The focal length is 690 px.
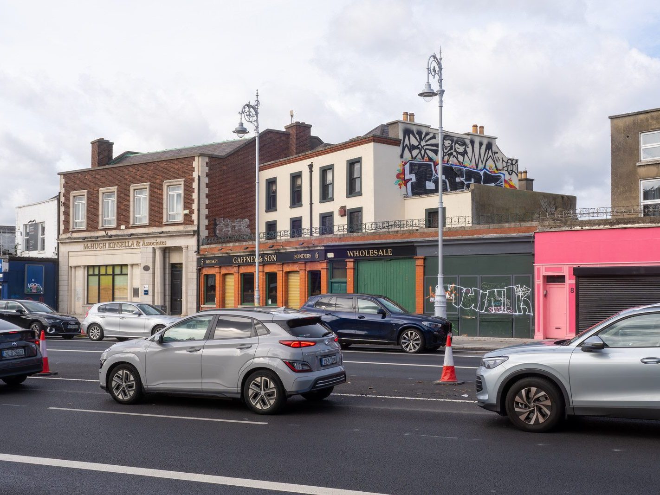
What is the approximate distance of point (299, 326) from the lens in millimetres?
10422

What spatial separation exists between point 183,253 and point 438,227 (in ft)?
57.1

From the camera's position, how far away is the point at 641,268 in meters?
22.7

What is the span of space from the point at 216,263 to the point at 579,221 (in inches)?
773

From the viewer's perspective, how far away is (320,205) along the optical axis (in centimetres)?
3575

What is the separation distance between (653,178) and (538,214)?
4.64 metres

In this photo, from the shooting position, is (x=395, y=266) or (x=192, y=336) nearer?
(x=192, y=336)

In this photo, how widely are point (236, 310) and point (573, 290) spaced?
16.8 m

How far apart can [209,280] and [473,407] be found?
28653 mm

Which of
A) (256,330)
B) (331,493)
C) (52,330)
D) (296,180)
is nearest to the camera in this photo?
(331,493)

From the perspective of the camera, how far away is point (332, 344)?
1065 centimetres

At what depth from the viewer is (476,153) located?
3856 centimetres

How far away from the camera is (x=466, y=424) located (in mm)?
9141

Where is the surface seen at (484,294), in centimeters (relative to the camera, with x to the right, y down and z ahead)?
(586, 179, 2606)

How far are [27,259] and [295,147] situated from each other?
18.0m

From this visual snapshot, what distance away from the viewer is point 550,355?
8.41 metres

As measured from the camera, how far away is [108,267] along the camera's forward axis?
42406 millimetres

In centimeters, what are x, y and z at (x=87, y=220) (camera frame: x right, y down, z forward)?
(-1521, -169, 4322)

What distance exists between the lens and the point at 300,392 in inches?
389

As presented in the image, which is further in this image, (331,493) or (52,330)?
(52,330)

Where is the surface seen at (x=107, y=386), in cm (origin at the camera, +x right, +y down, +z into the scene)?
(-356, 222, 1103)

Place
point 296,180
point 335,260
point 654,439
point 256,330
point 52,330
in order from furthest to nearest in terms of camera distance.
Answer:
point 296,180 → point 335,260 → point 52,330 → point 256,330 → point 654,439

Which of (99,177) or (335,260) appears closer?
(335,260)
